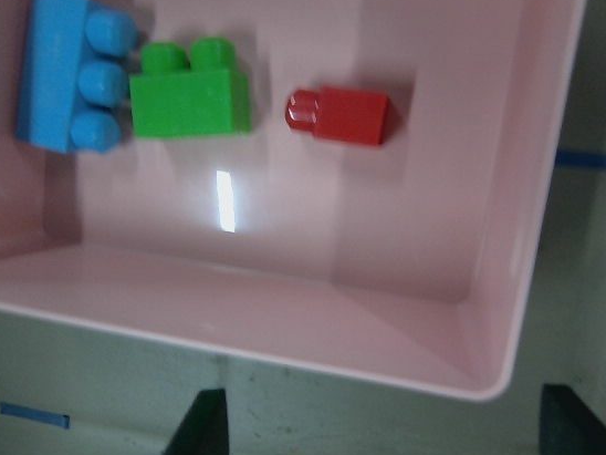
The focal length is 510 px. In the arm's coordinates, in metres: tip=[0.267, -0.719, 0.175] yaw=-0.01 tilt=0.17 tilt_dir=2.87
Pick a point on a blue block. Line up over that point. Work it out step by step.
Blue block: pixel (73, 81)
Going straight down, the gripper lands at: (406, 284)
Error right in the picture ~ -0.199 m
Error up in the picture ~ 0.134 m
Picture right, in the arm's axes = (cos(yaw), sin(yaw)) = (cos(-0.01), sin(-0.01)) = (1.000, -0.010)
Picture up, in the arm's axes = (-sin(yaw), cos(yaw)) = (0.010, 1.000)
Move = error right * picture right + error up * picture up = -0.199 * (1.000, -0.010) + 0.134 * (0.010, 1.000) = (-0.198, 0.136) m
Goal = tip + move = (0.267, -0.719) + (-0.198, 0.136) = (0.069, -0.583) m
Distance to move = sqrt((-0.198)**2 + 0.136**2) = 0.240 m
Lined up already (within 0.02 m)? 0.240 >= 0.02, so no
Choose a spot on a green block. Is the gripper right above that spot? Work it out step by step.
Green block: pixel (181, 100)
Going straight down, the gripper lands at: (406, 284)
Error right in the picture ~ -0.128 m
Error up in the picture ~ 0.118 m
Picture right, in the arm's axes = (cos(yaw), sin(yaw)) = (cos(-0.01), sin(-0.01)) = (1.000, -0.010)
Picture up, in the arm's axes = (-sin(yaw), cos(yaw)) = (0.010, 1.000)
Move = error right * picture right + error up * picture up = -0.128 * (1.000, -0.010) + 0.118 * (0.010, 1.000) = (-0.127, 0.119) m
Goal = tip + move = (0.267, -0.719) + (-0.127, 0.119) = (0.140, -0.600) m
Distance to move = sqrt((-0.127)**2 + 0.119**2) = 0.174 m
Lined up (within 0.02 m)? 0.174 >= 0.02, so no
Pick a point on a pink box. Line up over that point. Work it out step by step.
Pink box: pixel (278, 246)
Going straight down, the gripper lands at: (406, 284)
Error right in the picture ~ -0.085 m
Error up in the picture ~ 0.026 m
Picture right, in the arm's axes = (cos(yaw), sin(yaw)) = (cos(-0.01), sin(-0.01)) = (1.000, -0.010)
Picture up, in the arm's axes = (-sin(yaw), cos(yaw)) = (0.010, 1.000)
Move = error right * picture right + error up * picture up = -0.085 * (1.000, -0.010) + 0.026 * (0.010, 1.000) = (-0.085, 0.027) m
Goal = tip + move = (0.267, -0.719) + (-0.085, 0.027) = (0.182, -0.692) m
Distance to move = sqrt((-0.085)**2 + 0.027**2) = 0.089 m
Lined up already (within 0.02 m)? 0.089 >= 0.02, so no
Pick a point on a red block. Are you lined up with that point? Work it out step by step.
Red block: pixel (342, 114)
Going straight down, the gripper lands at: (406, 284)
Error right in the picture ~ -0.033 m
Error up in the picture ~ 0.106 m
Picture right, in the arm's axes = (cos(yaw), sin(yaw)) = (cos(-0.01), sin(-0.01)) = (1.000, -0.010)
Picture up, in the arm's axes = (-sin(yaw), cos(yaw)) = (0.010, 1.000)
Move = error right * picture right + error up * picture up = -0.033 * (1.000, -0.010) + 0.106 * (0.010, 1.000) = (-0.032, 0.106) m
Goal = tip + move = (0.267, -0.719) + (-0.032, 0.106) = (0.235, -0.613) m
Distance to move = sqrt((-0.032)**2 + 0.106**2) = 0.111 m
Lined up (within 0.02 m)? 0.111 >= 0.02, so no
